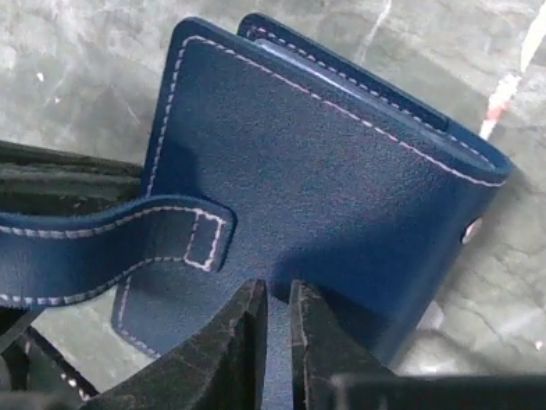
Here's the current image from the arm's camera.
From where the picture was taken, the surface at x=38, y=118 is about 9 inches away.
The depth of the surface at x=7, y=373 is 11 inches.
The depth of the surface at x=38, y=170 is 6 inches.
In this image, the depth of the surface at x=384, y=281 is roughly 5 inches.
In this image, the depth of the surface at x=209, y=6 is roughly 7 inches.
